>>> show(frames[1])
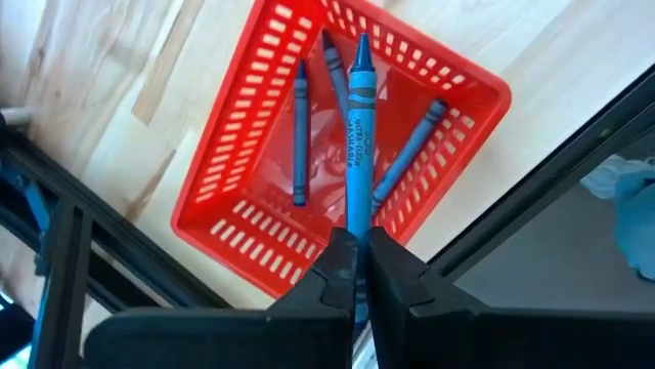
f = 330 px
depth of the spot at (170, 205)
roughly 255 mm
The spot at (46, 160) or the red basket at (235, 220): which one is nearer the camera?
the red basket at (235, 220)
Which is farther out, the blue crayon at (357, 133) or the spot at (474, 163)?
the spot at (474, 163)
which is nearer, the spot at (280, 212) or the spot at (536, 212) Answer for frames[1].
the spot at (536, 212)
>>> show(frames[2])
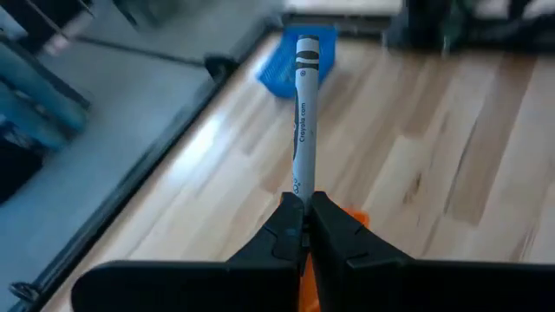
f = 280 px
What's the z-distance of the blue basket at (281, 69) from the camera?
roughly 589 mm
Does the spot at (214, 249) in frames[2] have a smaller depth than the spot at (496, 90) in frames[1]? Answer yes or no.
no
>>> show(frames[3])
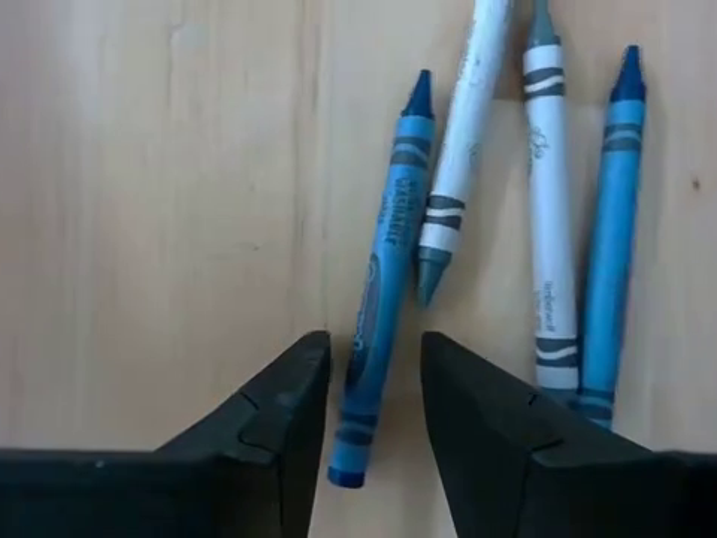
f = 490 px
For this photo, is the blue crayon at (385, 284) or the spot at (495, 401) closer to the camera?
the spot at (495, 401)
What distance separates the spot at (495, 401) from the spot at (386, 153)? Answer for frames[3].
roughly 61 mm
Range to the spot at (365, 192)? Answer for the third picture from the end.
roughly 102 mm
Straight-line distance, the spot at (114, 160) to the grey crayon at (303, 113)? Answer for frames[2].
roughly 2357 mm
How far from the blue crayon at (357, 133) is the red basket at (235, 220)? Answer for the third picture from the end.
roughly 137 mm
